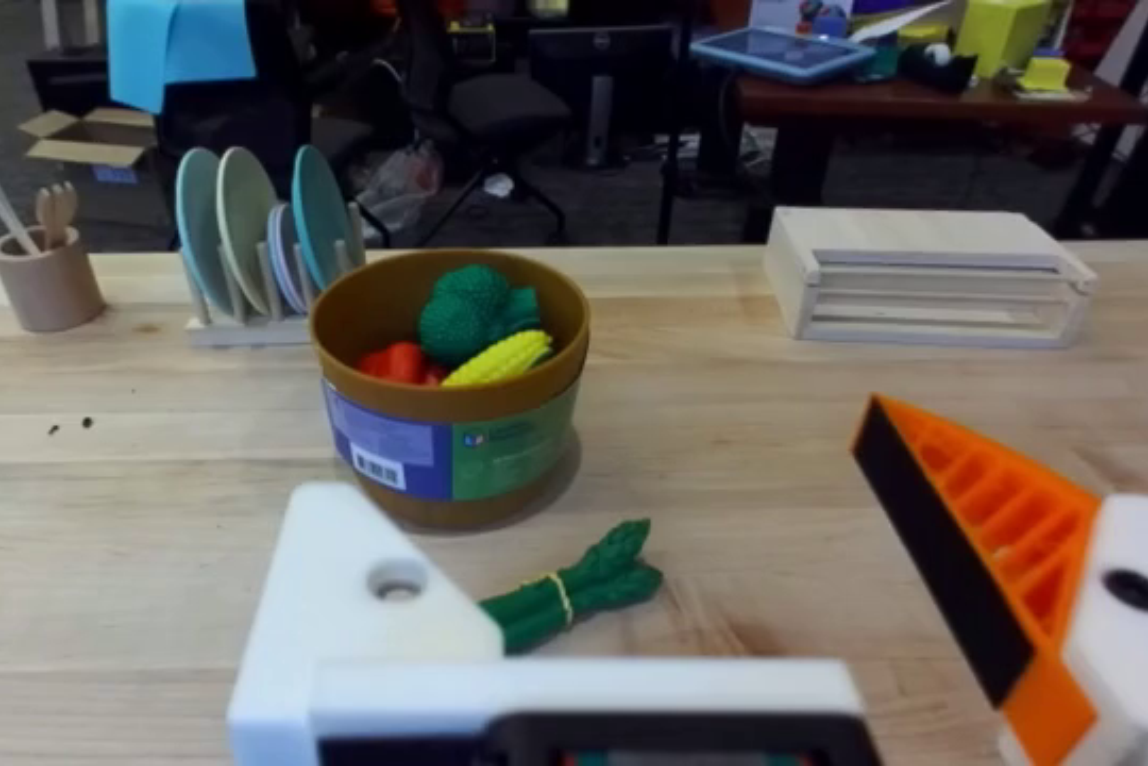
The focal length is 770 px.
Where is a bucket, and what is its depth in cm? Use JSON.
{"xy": [451, 450], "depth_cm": 35.3}
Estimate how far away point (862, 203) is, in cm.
284.2
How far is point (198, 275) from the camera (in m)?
0.498
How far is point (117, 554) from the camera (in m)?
0.389
